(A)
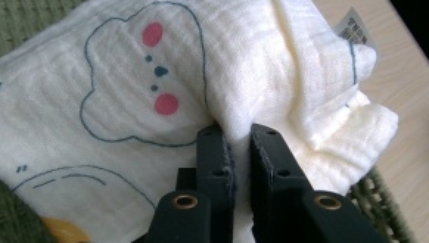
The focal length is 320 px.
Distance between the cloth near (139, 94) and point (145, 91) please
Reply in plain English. About 2mm, straight-line.
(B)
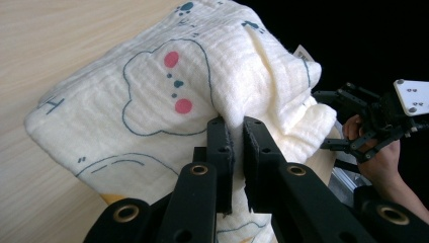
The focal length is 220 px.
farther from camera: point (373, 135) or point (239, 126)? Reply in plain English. Point (373, 135) is the more distant one.
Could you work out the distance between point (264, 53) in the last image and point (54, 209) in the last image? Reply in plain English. They're about 232mm apart.
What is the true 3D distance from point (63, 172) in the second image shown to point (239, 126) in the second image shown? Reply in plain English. They're about 204mm apart.
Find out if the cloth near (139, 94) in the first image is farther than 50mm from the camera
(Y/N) Y.
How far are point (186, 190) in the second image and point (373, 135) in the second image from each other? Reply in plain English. approx 366mm
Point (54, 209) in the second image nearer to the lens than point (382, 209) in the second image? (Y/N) N.
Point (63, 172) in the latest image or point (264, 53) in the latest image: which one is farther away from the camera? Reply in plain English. I think point (63, 172) in the latest image.
